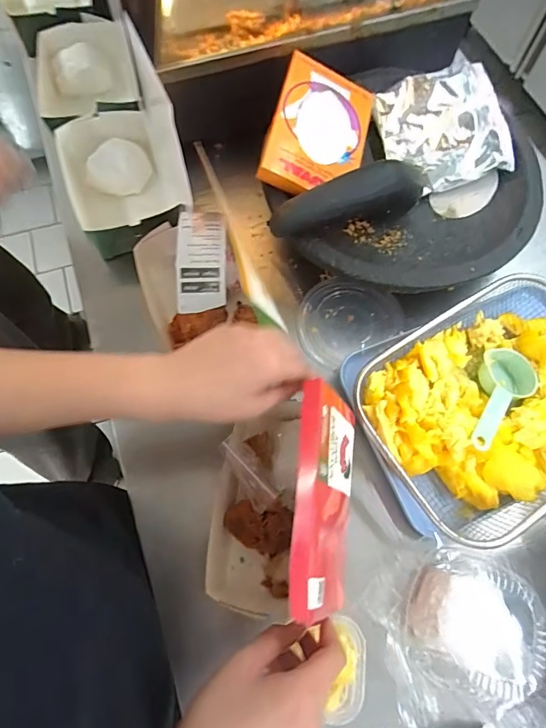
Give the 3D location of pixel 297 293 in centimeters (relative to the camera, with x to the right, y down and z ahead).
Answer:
(3.2, -9.2, 54.7)

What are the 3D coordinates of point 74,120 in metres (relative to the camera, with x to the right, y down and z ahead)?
(-0.265, -0.326, 0.566)

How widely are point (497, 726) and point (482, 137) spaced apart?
0.65 metres

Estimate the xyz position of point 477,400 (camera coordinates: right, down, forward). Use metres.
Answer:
(0.227, 0.041, 0.470)

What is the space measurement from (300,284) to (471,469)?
11.61 inches

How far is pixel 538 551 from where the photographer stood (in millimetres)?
492

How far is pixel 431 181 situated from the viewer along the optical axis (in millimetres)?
550

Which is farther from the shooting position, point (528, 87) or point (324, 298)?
point (528, 87)

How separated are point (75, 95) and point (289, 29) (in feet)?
1.18

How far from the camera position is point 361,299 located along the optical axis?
0.54m

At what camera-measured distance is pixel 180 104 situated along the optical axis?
56.0 cm

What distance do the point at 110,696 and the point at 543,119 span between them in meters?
2.29

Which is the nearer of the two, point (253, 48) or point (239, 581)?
point (239, 581)

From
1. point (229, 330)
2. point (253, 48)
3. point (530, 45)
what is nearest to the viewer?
point (229, 330)

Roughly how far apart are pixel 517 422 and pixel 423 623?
22.3 cm

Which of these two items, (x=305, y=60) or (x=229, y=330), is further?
(x=305, y=60)

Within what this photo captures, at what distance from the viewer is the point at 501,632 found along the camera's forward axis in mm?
378

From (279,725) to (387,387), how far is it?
0.31 m

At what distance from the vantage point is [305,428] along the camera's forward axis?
1.053ft

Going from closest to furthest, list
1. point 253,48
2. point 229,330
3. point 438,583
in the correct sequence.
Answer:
point 229,330, point 438,583, point 253,48

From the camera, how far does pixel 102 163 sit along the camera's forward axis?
0.58 meters

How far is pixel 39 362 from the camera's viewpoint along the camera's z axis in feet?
1.02

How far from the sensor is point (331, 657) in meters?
0.29
